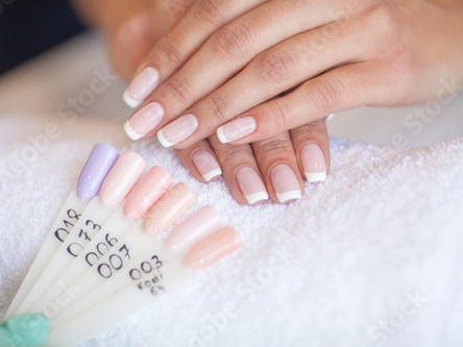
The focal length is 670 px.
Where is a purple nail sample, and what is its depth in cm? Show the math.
Location: (96, 170)
Endpoints: (80, 198), (110, 145)
Apparent size = √((110 - 80)² + (198 - 145)²) = 61 px
Actual size ≈ 2.5 cm
Distance = focal length · actual size / apparent size = 670 · 2.5 / 61 = 27.5 cm
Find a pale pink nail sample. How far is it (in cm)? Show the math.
Location: (213, 248)
Endpoints: (185, 264), (238, 234)
Apparent size = √((238 - 185)² + (264 - 234)²) = 61 px
Actual size ≈ 2.3 cm
Distance = focal length · actual size / apparent size = 670 · 2.3 / 61 = 25.3 cm
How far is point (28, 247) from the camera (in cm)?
26.9
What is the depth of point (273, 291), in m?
0.240
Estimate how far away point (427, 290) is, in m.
0.235
